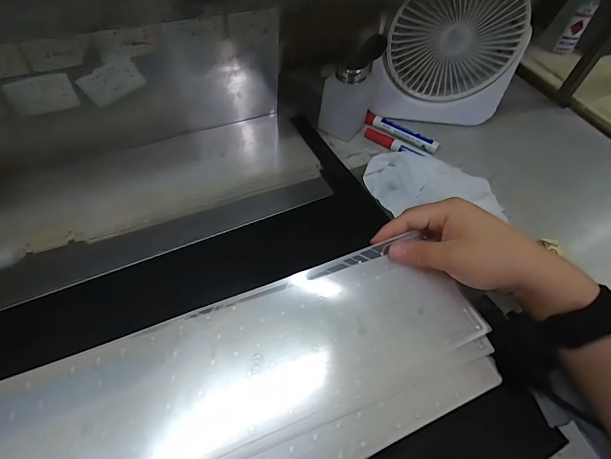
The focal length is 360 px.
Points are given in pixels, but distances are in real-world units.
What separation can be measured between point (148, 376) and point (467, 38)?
19.91 inches

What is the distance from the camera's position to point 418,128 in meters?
0.56

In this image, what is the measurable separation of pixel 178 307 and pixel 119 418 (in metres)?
0.31

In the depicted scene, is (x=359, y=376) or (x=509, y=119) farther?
(x=509, y=119)

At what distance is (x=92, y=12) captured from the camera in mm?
224

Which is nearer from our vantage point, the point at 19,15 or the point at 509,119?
the point at 19,15

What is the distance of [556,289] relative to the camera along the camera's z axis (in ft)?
0.93

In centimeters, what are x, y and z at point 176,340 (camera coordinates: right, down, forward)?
(-10.4, 9.0, 29.5)

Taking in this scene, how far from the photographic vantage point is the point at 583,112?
0.61 meters

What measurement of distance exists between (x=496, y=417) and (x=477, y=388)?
0.05 metres

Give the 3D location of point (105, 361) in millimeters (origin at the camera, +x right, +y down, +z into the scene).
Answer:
(-158, 104, 287)

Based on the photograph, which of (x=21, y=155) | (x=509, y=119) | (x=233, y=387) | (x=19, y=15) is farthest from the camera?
(x=509, y=119)

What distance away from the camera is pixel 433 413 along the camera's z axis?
28.2cm

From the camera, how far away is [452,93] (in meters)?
0.51

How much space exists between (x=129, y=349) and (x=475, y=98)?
53.0 cm

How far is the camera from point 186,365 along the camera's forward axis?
283mm

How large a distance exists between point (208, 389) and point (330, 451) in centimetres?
9.9

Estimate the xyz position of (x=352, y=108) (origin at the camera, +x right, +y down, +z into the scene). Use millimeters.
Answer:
(63, -162, 489)

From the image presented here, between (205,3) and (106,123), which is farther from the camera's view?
(106,123)

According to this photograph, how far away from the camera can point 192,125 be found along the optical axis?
50.0 centimetres

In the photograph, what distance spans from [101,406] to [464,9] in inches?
20.99

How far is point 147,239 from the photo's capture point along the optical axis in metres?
0.39

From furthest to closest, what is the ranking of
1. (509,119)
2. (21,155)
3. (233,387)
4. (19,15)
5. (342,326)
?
(509,119), (21,155), (342,326), (233,387), (19,15)
